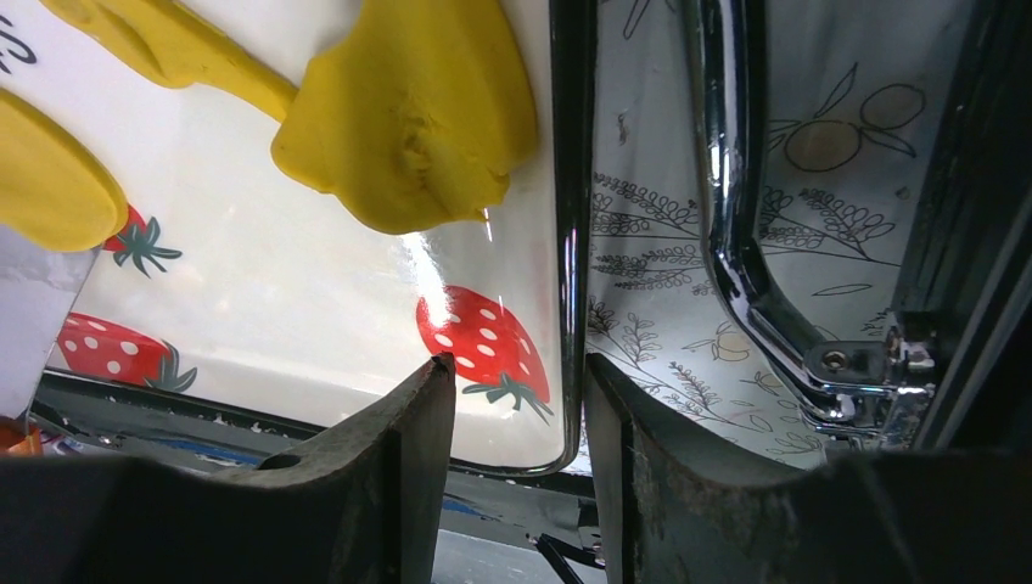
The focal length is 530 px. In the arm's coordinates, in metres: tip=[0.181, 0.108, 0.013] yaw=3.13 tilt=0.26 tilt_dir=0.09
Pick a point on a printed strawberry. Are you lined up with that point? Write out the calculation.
Printed strawberry: at (105, 352)
Spot straight below the gripper: (523, 346)
Offset right in the picture ≈ -0.202 m
Offset up in the picture ≈ -0.077 m
Picture right, in the arm's axes = (cos(yaw), sin(yaw)) = (cos(3.13), sin(3.13)) = (-1.000, 0.012)
Picture up, in the arm's axes = (-sin(yaw), cos(yaw)) = (-0.012, -1.000)
Move = offset right × picture right + offset up × picture up = -0.202 × (-1.000, 0.012) + (-0.077) × (-0.012, -1.000) = (0.203, 0.075) m
New position = tip + move = (0.181, 0.108) + (0.203, 0.075) = (0.384, 0.183) m
Distance to move = √(0.203² + 0.075²) = 0.216 m
Lined up (within 0.02 m)? 0.216 ≥ 0.02, so no
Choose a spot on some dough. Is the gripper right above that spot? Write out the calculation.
Dough: at (407, 134)
Spot straight below the gripper: (523, 346)
Offset right in the picture ≈ -0.020 m
Offset up in the picture ≈ 0.073 m
Picture right, in the arm's axes = (cos(yaw), sin(yaw)) = (cos(3.13), sin(3.13)) = (-1.000, 0.012)
Picture up, in the arm's axes = (-sin(yaw), cos(yaw)) = (-0.012, -1.000)
Move = offset right × picture right + offset up × picture up = -0.020 × (-1.000, 0.012) + 0.073 × (-0.012, -1.000) = (0.019, -0.073) m
New position = tip + move = (0.181, 0.108) + (0.019, -0.073) = (0.200, 0.035) m
Distance to move = √(0.019² + (-0.073)²) = 0.075 m
Lined up (within 0.02 m)? 0.075 ≥ 0.02, so no
